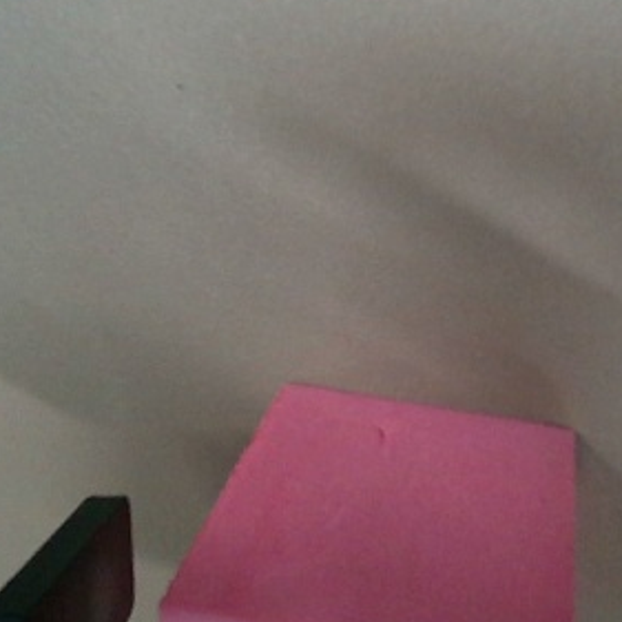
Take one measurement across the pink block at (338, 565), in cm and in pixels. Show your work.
Real size ≈ 6.1 cm
Endpoints: (182, 565), (572, 565)
Size in pixels = 572 - 182 = 390 px
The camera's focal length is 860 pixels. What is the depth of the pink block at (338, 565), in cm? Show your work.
Distance = focal length · real size / size in pixels = 860 · 6.1 / 390 = 13.5 cm
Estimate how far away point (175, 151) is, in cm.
15.9
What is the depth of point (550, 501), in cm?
15.1
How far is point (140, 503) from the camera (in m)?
0.191
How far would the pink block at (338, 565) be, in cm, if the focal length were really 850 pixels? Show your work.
Distance = focal length · real size / size in pixels = 850 · 6.1 / 390 = 13.3 cm
